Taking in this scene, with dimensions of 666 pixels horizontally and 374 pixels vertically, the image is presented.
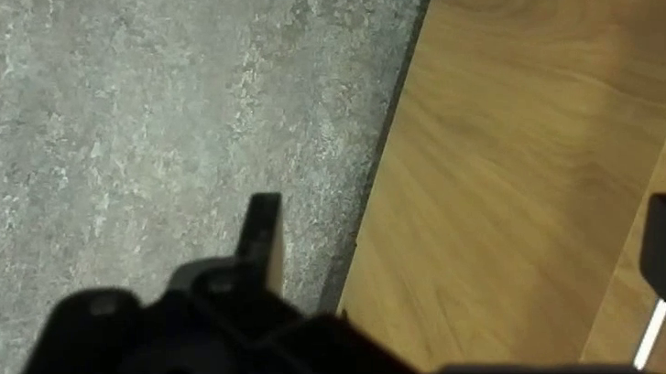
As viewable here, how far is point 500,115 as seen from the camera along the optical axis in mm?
601

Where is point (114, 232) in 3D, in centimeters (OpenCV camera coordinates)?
(-33.5, 6.9, 103.5)

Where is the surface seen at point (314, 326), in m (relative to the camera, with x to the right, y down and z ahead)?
(-0.003, 0.020, 0.098)

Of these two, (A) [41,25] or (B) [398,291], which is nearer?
(B) [398,291]

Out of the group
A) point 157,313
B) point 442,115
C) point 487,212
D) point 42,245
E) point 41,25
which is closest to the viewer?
point 157,313

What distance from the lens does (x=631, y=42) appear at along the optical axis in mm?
432

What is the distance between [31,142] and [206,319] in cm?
96.1

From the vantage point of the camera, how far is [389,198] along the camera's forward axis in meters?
0.87

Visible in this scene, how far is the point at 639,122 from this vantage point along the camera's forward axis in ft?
1.34

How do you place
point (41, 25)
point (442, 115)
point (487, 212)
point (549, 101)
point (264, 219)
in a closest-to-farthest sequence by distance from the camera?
point (264, 219)
point (549, 101)
point (487, 212)
point (442, 115)
point (41, 25)

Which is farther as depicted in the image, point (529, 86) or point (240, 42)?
point (240, 42)

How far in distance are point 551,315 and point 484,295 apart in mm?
105

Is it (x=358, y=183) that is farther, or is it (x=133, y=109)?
(x=358, y=183)

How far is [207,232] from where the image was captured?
3.462 feet

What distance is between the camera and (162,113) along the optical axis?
0.98 meters

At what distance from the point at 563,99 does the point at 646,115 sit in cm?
10.0

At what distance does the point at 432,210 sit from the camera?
713 mm

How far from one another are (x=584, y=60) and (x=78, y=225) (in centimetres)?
79.7

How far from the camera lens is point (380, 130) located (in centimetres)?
103.7

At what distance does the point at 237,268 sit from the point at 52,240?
3.256 feet

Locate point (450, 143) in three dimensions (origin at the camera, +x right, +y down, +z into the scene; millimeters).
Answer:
(123, -47, 707)

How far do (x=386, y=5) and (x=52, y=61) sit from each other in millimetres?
484

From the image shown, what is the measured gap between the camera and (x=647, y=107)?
1.331 ft
